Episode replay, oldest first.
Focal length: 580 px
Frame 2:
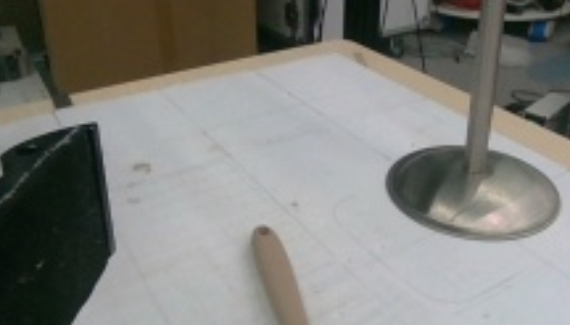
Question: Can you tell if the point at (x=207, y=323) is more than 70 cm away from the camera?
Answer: no

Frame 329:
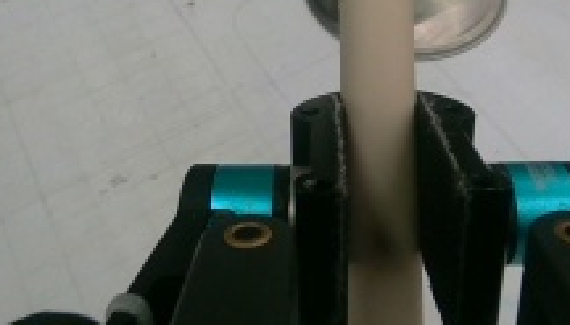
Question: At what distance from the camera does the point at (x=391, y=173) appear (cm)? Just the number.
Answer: 10.3

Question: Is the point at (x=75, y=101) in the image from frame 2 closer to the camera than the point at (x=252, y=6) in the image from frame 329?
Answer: no

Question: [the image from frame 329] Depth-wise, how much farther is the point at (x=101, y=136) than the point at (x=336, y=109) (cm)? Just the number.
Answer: 25.2

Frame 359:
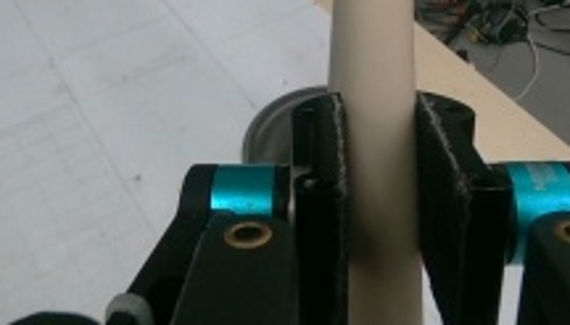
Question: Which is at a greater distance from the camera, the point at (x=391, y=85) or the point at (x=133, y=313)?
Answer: point at (x=391, y=85)

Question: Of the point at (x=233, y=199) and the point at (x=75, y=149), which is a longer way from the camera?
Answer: point at (x=75, y=149)

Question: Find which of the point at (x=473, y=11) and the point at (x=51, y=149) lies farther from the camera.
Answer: point at (x=473, y=11)

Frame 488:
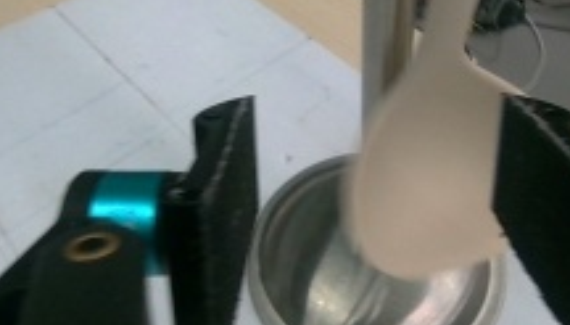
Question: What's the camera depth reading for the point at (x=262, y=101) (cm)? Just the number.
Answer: 41.9

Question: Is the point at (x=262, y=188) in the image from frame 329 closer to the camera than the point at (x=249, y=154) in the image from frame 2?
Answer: yes

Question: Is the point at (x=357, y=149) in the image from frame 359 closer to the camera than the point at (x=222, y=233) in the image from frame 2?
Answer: yes

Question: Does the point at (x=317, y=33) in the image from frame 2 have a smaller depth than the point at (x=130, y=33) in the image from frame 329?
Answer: no

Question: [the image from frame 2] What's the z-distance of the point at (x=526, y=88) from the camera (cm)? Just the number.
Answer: 231.5

